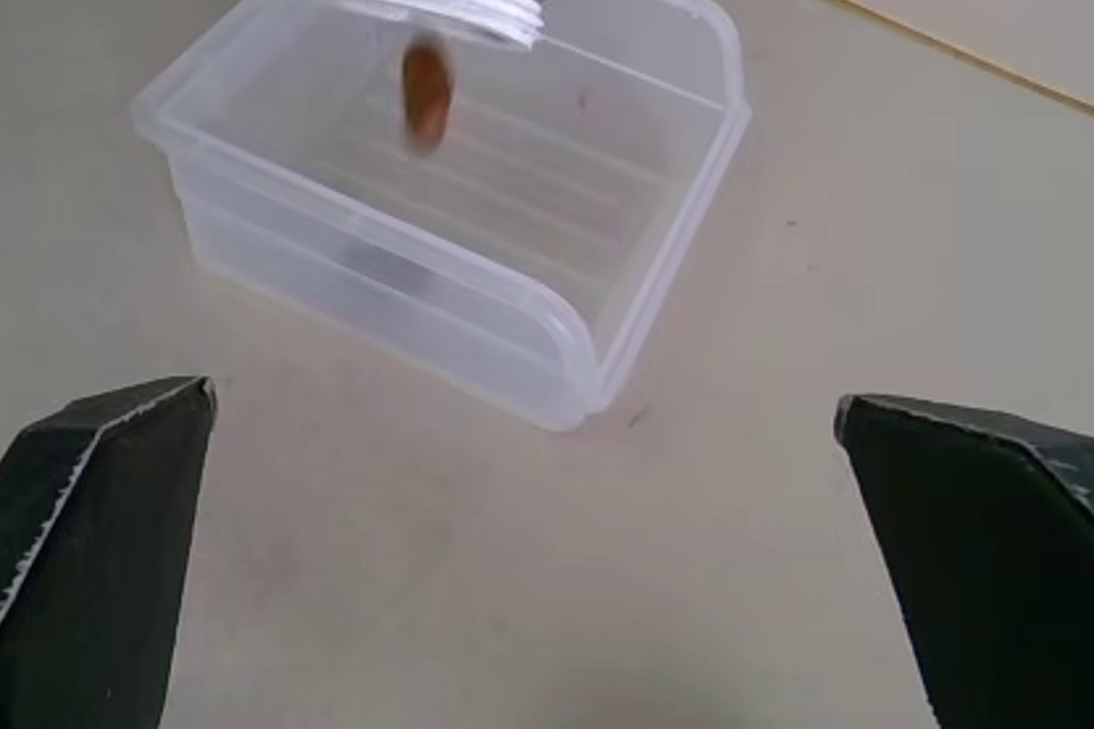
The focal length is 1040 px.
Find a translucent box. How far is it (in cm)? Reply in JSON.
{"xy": [558, 222], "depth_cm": 25.4}
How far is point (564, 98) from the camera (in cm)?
27.8
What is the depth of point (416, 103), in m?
0.258
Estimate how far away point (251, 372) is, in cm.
22.8
